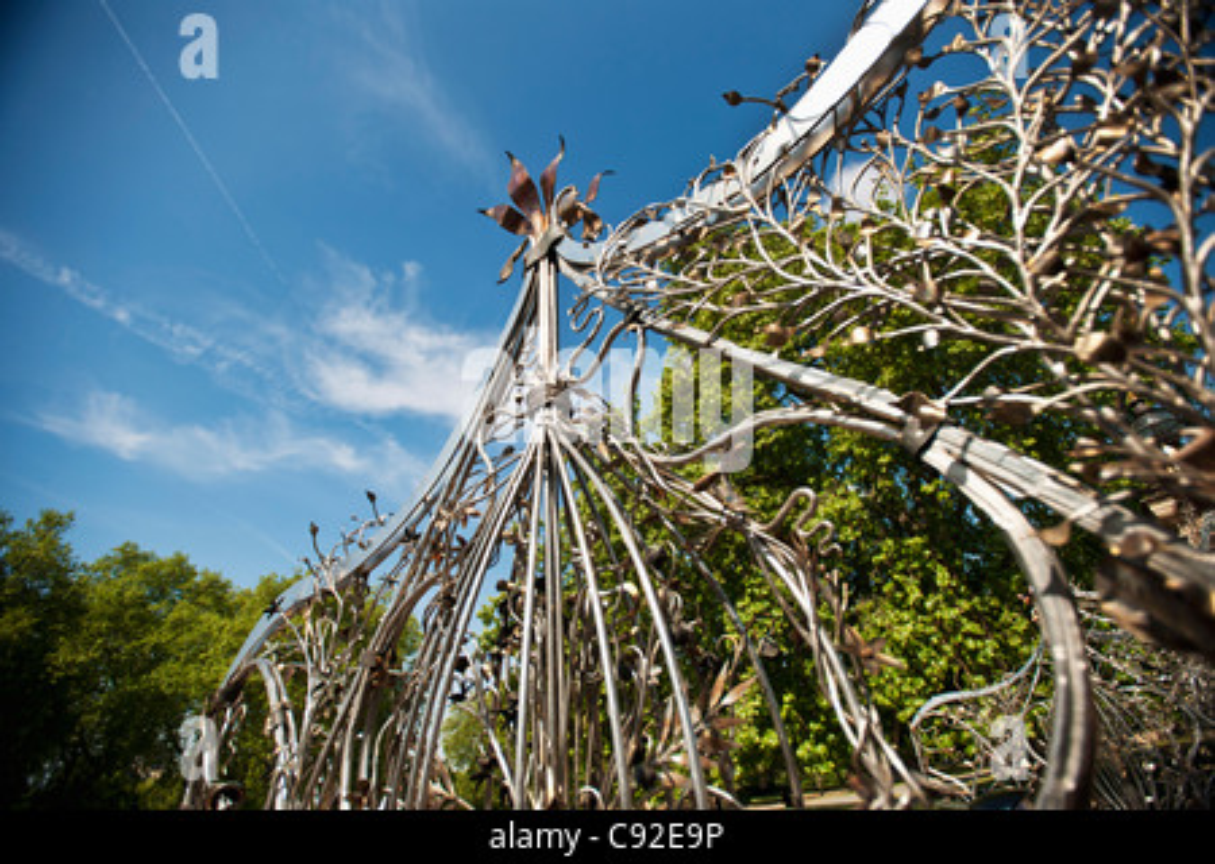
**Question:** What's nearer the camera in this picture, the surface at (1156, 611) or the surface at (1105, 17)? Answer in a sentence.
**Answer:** The closer one is the surface at (1156, 611).

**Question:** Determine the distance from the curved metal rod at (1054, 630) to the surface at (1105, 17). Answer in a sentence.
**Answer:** They're about 1.8 m apart.

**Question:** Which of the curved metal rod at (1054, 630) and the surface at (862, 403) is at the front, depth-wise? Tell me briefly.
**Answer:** The curved metal rod at (1054, 630), I think.

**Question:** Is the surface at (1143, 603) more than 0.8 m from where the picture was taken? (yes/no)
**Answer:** Yes

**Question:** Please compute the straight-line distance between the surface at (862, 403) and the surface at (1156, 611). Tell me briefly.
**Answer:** Straight line: 0.9 m.

